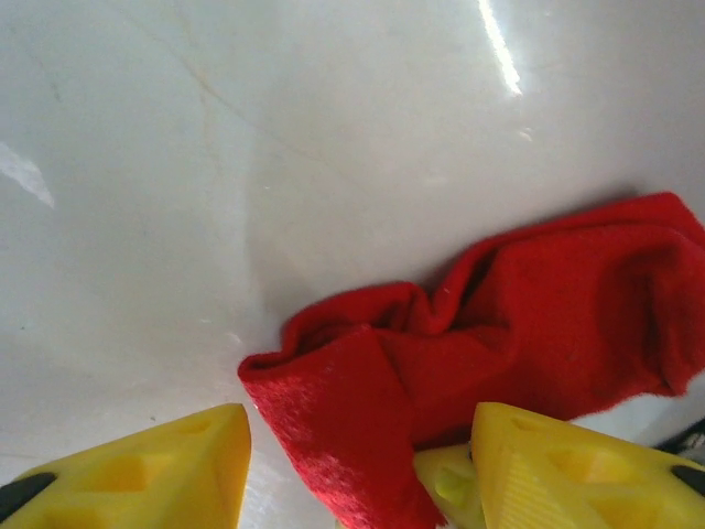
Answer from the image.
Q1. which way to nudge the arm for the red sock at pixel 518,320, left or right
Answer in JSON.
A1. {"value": "right"}

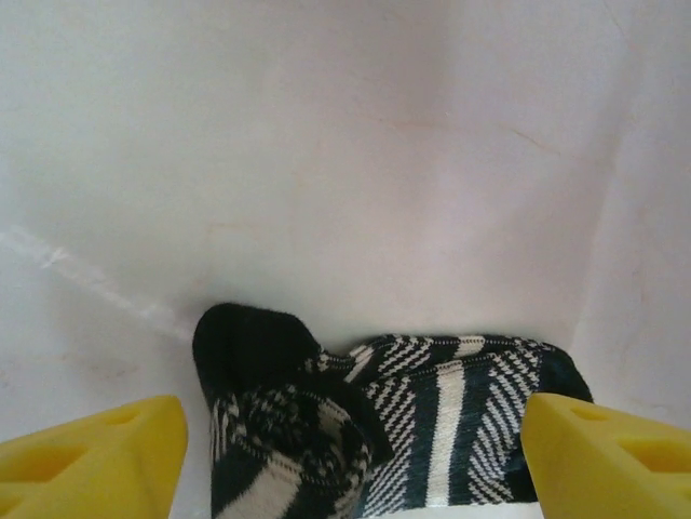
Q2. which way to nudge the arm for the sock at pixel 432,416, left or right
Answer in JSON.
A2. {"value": "right"}

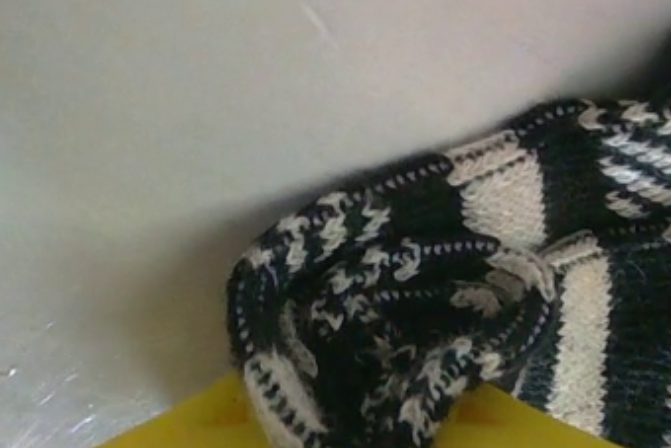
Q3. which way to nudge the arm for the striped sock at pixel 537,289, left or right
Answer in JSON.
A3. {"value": "right"}

